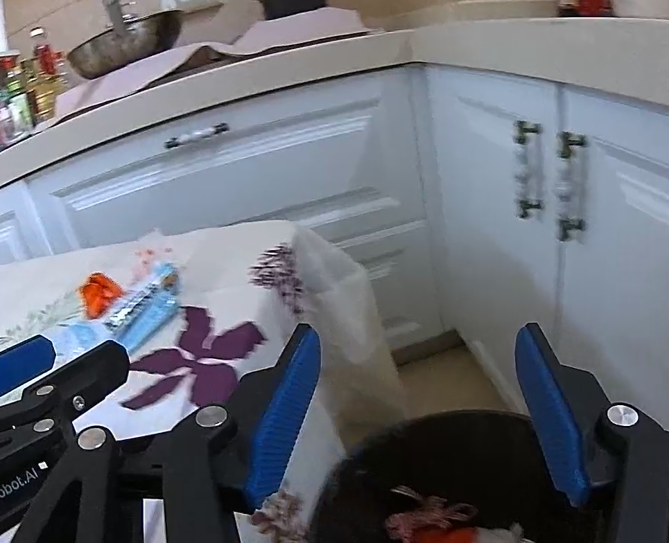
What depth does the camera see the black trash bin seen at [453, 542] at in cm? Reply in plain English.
About 38.2 centimeters from the camera.
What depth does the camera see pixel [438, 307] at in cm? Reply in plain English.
The camera is 97.0 centimeters from pixel [438, 307].
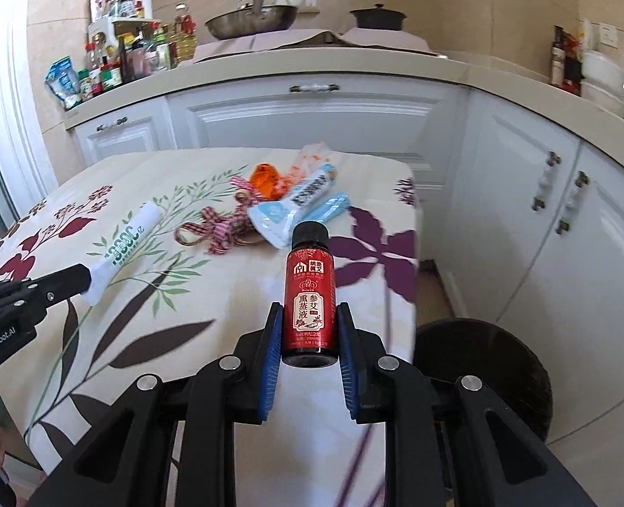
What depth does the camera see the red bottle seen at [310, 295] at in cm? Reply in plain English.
About 11.2 centimeters from the camera.
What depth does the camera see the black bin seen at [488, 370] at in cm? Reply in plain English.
The camera is 35.9 centimeters from the black bin seen at [488, 370].
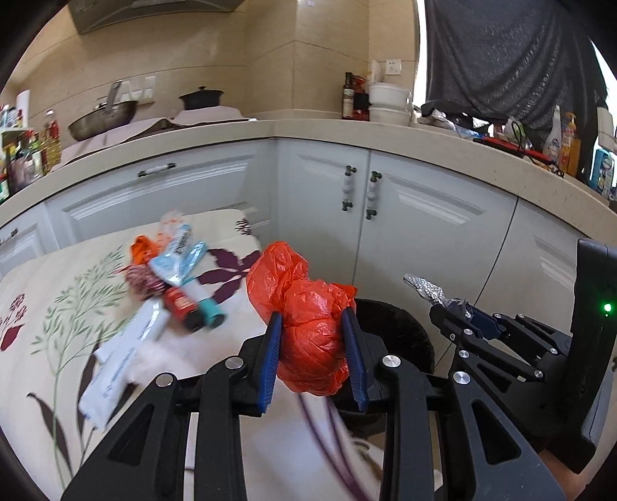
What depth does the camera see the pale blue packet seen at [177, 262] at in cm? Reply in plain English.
About 24.1 centimeters from the camera.
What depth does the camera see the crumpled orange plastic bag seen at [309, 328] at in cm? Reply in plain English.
The camera is 10.8 centimeters from the crumpled orange plastic bag seen at [309, 328].
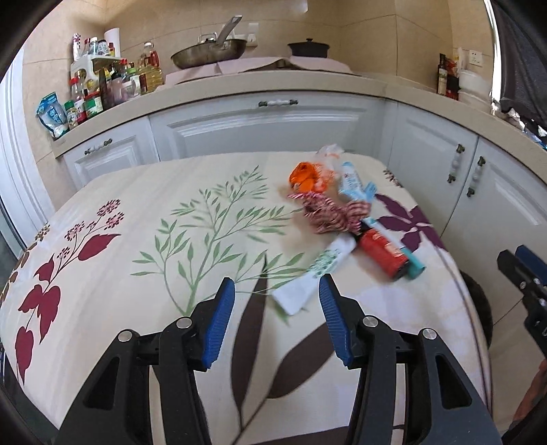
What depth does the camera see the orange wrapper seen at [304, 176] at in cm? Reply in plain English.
About 25.1 centimeters from the camera.
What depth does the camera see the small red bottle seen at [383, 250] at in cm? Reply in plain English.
The camera is 16.6 centimeters from the small red bottle seen at [383, 250].
